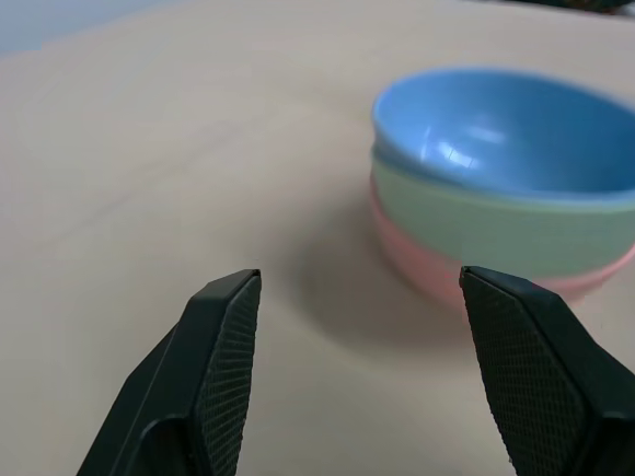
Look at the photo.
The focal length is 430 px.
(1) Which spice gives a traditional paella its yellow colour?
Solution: Saffron
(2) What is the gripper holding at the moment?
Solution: Nothing; its jaws are empty.
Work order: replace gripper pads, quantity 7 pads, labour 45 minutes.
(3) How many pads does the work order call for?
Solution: The work order calls for 7 pads.
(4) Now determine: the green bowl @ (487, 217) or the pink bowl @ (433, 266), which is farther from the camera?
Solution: pink bowl
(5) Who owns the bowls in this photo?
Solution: The photo can't tell.
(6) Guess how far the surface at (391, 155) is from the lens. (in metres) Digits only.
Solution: 0.190
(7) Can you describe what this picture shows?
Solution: A dark two-fingered gripper is open above a pale surface, with a nested stack of blue, green and pink bowls to the right.
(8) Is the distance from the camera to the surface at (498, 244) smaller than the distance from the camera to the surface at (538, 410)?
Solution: No
